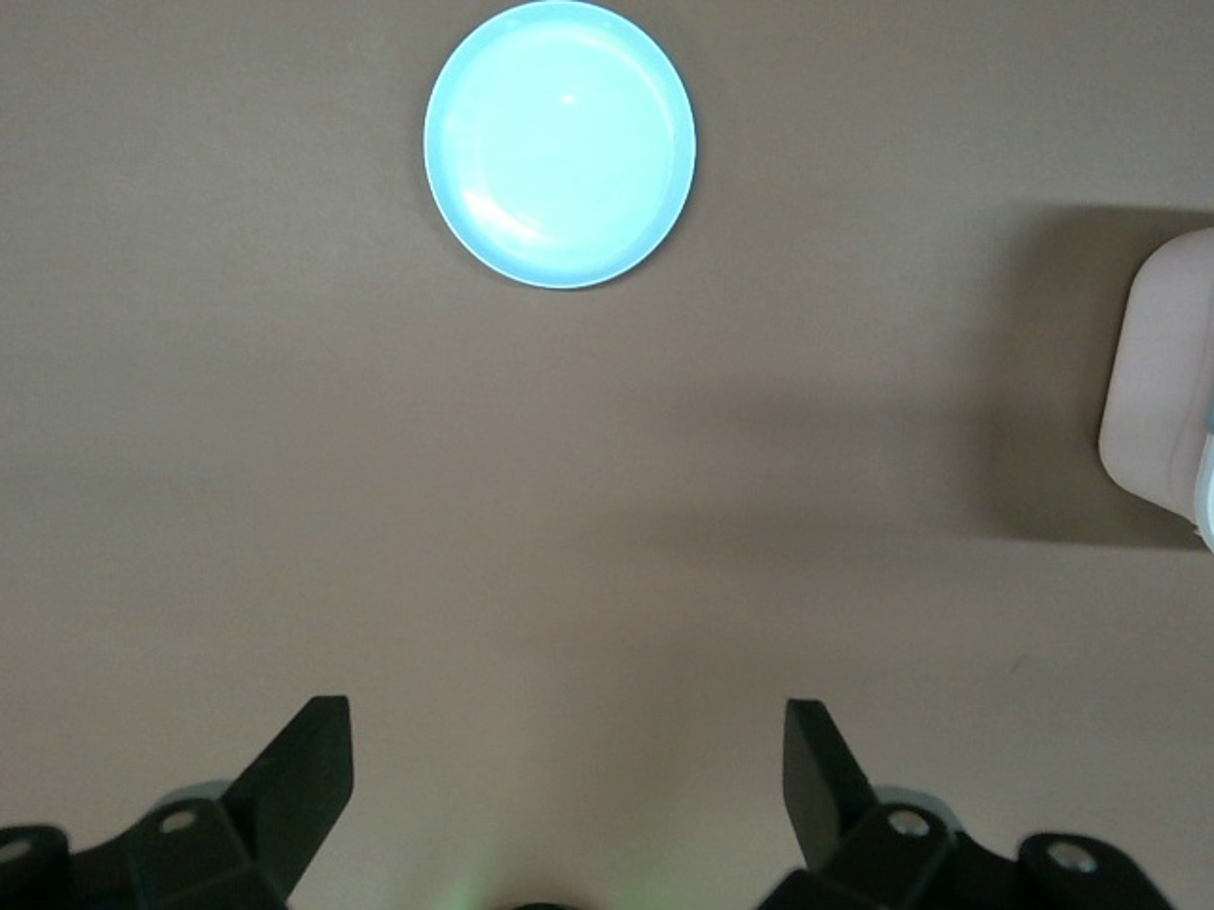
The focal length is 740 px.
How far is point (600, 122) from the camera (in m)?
0.508
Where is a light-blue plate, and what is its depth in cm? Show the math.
Pixel: (560, 145)
Edges: (423, 145), (697, 145)
Size in pixels = 697 − 423 = 274 px
Real size ≈ 18.6 cm
Distance from the camera = focal length × real size ÷ size in pixels = 740 × 18.6 ÷ 274 = 50.2 cm
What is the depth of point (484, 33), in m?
0.483
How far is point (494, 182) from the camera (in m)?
0.514
